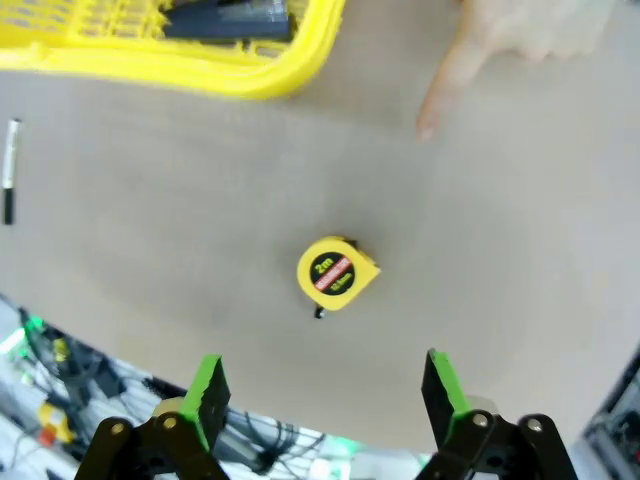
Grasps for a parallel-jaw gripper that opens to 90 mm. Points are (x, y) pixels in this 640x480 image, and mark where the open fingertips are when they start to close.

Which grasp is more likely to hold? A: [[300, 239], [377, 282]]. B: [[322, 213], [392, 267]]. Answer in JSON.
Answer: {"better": "A", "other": "slips"}

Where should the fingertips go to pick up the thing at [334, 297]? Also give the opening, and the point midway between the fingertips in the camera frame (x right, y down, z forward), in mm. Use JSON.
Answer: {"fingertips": [[301, 236], [365, 293]], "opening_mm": 78, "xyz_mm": [13, 13, 321]}

